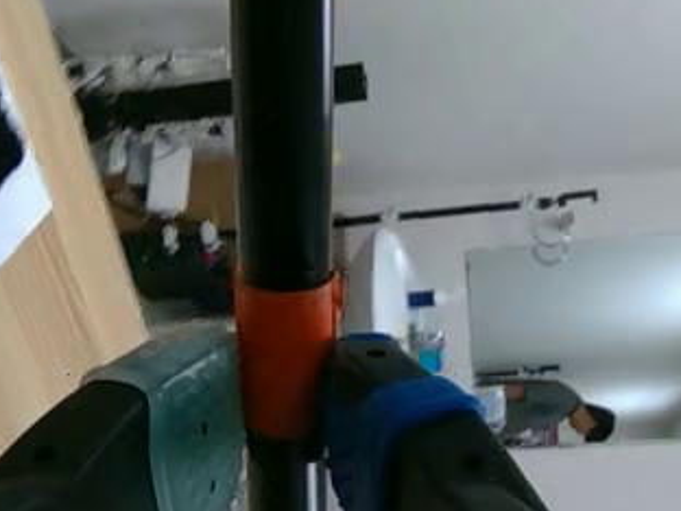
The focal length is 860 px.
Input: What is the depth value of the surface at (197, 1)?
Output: The camera is 1.86 m from the surface at (197, 1).
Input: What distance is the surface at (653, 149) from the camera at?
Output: It's about 2.45 m away.
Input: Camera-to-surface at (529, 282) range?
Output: I'd say 2.56 m.
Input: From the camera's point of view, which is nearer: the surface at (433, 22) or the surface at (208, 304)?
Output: I'd say the surface at (433, 22).
